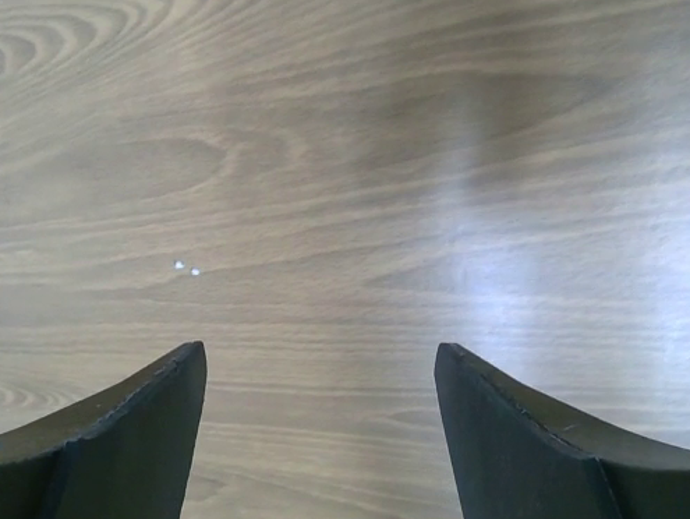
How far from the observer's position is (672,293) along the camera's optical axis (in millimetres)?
229

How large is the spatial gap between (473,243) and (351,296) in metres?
0.067

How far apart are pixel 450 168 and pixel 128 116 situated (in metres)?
0.170

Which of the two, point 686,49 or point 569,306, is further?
point 569,306

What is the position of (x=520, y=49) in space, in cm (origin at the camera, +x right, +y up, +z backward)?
(6.7, 8.1, -21.9)

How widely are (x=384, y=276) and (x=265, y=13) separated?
131 millimetres

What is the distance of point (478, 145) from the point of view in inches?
9.29

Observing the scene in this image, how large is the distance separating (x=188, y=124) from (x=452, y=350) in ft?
0.663

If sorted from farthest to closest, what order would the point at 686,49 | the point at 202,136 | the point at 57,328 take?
the point at 57,328 > the point at 202,136 > the point at 686,49

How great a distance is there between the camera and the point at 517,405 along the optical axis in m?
0.093

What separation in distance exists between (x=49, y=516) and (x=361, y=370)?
0.236 metres

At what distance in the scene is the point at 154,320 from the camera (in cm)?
33.4

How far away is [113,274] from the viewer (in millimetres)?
333

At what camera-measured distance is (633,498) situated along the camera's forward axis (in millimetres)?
56

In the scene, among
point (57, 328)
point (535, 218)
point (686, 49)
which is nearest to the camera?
point (686, 49)

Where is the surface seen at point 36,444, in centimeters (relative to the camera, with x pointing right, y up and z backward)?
(-4.2, -2.5, -7.3)

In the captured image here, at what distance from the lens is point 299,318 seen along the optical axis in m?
0.297

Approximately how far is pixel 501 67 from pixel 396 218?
77 millimetres

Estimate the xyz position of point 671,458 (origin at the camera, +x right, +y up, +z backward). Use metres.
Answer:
(0.041, -0.025, -0.071)

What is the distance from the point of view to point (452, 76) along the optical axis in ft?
0.755

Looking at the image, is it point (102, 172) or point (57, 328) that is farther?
point (57, 328)

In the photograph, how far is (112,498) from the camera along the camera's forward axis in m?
0.081

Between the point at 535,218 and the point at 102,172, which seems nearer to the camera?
the point at 535,218
